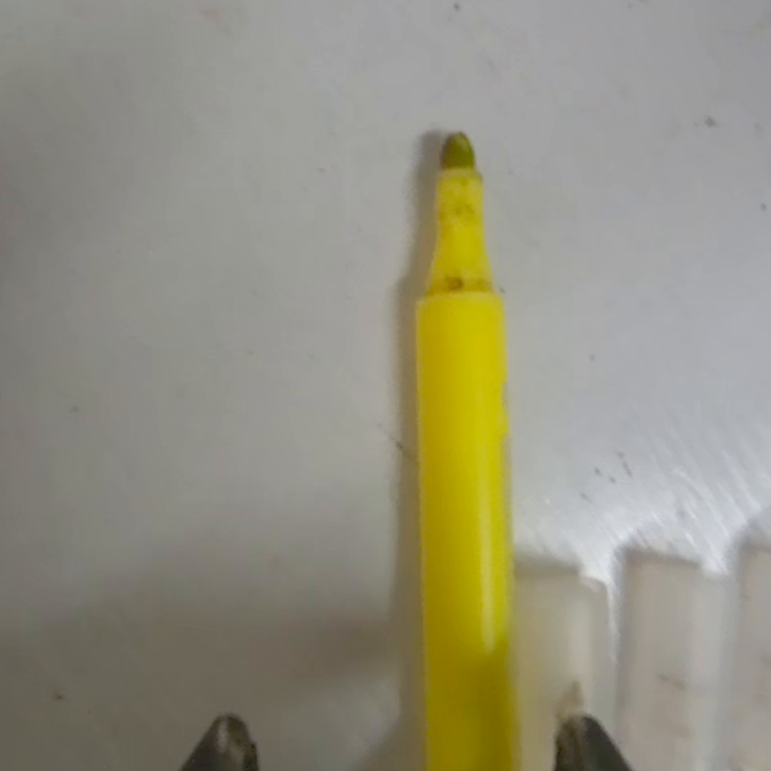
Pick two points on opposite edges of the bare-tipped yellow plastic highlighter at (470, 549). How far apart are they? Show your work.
True span: about 1.4 cm
Edge pixels: (421, 551), (510, 548)
Apparent span = sqrt((510 - 421)^2 + (551 - 548)^2) = 89 px
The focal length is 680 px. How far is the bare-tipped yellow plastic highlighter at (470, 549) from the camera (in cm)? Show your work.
Distance from the camera = focal length * true span / apparent span = 680 * 1.4 / 89 = 10.7 cm
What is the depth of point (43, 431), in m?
0.11
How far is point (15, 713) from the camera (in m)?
0.10
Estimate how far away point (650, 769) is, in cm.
11.8
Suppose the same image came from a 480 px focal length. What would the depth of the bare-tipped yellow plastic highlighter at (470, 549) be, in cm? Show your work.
Distance from the camera = focal length * true span / apparent span = 480 * 1.4 / 89 = 7.6 cm
